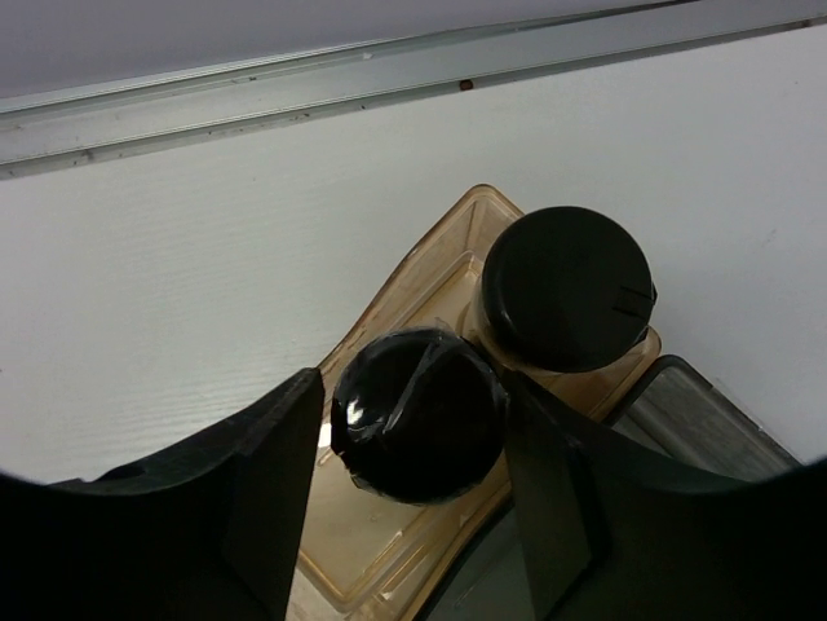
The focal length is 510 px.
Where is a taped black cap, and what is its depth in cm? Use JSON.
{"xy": [416, 412], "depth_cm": 11.1}
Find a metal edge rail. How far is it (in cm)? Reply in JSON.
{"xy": [324, 84], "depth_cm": 25.4}
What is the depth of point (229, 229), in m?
0.234
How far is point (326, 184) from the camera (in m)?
0.237
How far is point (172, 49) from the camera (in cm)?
24.1
